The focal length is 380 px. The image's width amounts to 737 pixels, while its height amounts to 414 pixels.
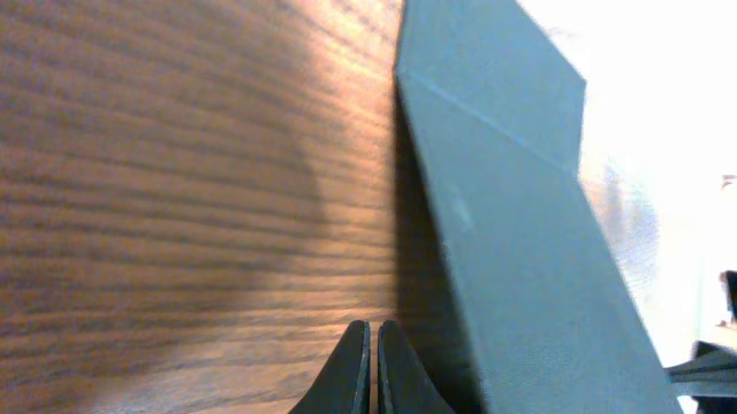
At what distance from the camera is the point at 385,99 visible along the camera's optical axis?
0.478ft

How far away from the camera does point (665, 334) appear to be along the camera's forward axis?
56.4 cm

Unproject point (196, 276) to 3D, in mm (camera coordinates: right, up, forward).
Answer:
(-47, -18, 99)

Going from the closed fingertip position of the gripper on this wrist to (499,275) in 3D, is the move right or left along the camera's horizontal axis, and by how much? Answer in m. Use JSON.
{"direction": "right", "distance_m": 0.048}

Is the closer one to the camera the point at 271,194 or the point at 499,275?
the point at 271,194

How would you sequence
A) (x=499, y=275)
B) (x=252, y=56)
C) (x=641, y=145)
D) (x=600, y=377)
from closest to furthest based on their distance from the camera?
(x=252, y=56) < (x=499, y=275) < (x=600, y=377) < (x=641, y=145)

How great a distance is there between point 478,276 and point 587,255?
5.23 inches

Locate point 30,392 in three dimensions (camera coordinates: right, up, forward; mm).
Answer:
(-71, -39, 77)

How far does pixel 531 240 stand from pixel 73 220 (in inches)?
6.62

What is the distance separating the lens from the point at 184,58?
3.77 inches

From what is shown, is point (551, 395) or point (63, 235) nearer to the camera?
point (63, 235)

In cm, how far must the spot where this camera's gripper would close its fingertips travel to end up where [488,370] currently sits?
4.0

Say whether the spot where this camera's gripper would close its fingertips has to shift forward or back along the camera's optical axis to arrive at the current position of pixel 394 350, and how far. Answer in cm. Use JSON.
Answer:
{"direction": "back", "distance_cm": 2.0}

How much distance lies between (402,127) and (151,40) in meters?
0.092

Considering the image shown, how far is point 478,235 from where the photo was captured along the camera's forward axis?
14.1 centimetres

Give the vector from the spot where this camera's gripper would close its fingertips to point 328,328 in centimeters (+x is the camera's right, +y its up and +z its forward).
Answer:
(-1.4, -0.9, 3.5)

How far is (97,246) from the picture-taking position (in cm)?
8.4

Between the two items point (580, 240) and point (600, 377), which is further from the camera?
point (580, 240)

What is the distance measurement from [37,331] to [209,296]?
35mm

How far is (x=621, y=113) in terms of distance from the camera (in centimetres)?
37.1

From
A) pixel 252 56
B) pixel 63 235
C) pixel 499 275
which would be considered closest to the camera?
pixel 63 235

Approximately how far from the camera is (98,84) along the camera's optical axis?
84 mm

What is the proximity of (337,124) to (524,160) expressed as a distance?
0.130 metres

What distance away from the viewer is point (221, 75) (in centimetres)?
10.2

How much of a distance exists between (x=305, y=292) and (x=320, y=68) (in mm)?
75

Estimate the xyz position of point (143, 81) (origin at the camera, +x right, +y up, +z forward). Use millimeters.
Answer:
(-55, 31, 89)

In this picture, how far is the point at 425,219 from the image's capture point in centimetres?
16.5
